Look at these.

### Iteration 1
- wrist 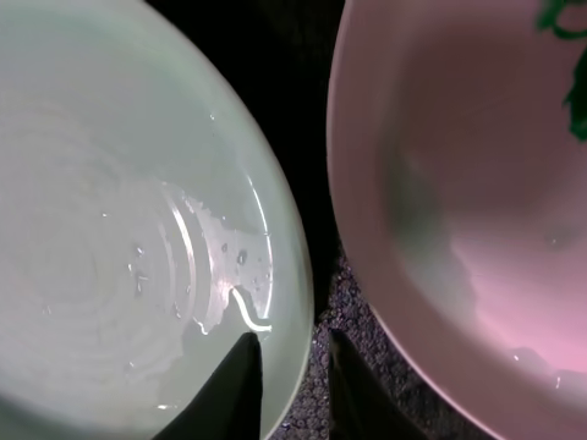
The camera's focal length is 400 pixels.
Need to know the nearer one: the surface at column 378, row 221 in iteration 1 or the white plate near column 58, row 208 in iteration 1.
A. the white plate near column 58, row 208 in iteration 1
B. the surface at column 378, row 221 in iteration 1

B

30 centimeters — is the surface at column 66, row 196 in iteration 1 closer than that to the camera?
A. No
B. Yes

B


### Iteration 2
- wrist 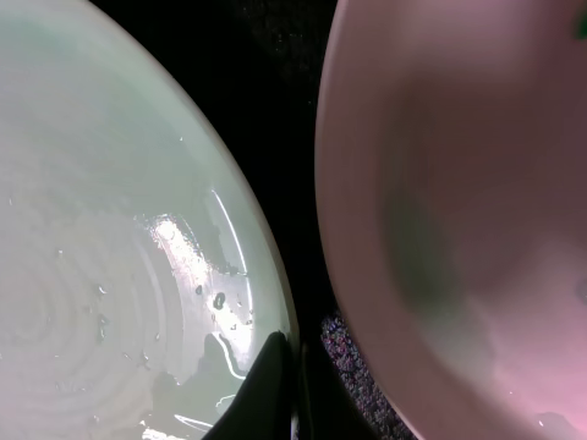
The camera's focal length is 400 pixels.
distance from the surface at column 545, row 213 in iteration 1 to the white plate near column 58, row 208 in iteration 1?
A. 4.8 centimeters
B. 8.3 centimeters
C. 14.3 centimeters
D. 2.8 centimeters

C

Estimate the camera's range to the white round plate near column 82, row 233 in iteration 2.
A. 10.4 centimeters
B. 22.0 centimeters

A


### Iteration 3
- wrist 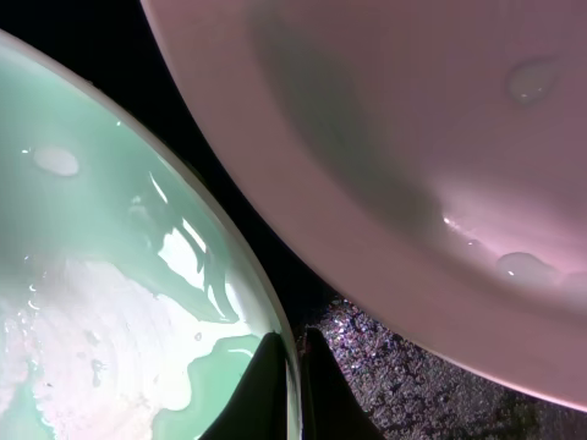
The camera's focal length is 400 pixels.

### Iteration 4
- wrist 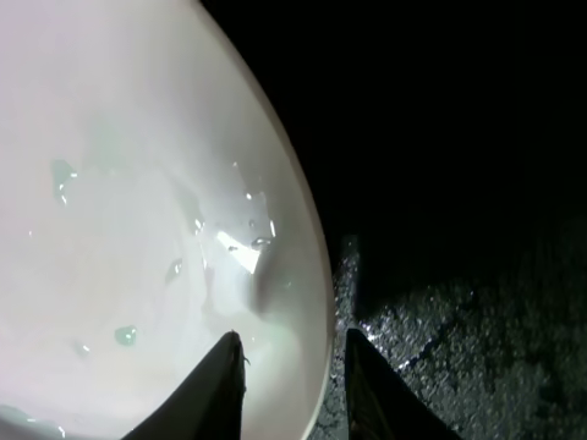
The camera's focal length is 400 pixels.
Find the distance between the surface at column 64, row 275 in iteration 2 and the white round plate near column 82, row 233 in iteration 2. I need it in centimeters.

1.6 centimeters.

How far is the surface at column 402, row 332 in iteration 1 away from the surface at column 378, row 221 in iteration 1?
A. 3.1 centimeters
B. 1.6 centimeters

A


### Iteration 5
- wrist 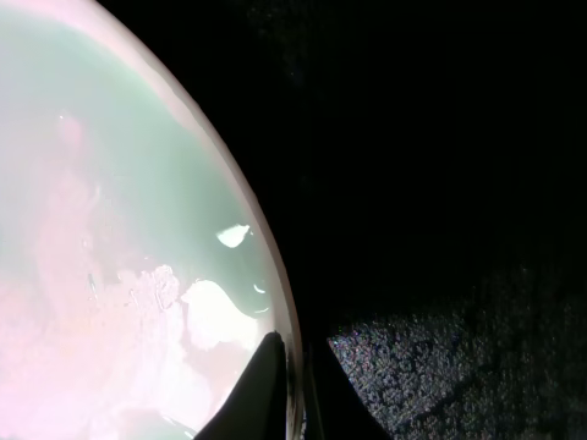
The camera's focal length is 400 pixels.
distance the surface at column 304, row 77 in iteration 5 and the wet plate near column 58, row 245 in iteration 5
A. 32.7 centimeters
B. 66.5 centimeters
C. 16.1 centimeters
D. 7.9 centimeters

D

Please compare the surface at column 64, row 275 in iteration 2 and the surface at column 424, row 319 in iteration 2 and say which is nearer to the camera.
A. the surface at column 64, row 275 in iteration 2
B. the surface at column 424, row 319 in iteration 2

B

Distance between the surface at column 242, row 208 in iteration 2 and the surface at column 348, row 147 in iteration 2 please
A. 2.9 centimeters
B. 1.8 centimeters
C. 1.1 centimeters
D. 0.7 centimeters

A

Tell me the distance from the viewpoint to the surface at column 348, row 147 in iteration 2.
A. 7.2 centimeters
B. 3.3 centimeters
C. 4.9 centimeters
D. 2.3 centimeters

A

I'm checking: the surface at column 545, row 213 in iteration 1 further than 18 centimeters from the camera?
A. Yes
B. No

B

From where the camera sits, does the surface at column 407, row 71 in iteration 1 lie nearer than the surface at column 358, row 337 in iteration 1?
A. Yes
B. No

A

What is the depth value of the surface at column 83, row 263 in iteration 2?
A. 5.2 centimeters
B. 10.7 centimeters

B

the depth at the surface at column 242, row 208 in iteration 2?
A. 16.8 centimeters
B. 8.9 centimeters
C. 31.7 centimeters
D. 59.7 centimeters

B

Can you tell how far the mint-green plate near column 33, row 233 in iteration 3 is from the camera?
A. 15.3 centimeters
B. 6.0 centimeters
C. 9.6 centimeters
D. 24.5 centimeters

C

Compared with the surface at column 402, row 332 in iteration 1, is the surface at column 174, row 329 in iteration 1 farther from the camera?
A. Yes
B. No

A

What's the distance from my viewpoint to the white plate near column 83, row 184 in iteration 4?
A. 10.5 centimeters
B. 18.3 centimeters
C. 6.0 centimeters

A

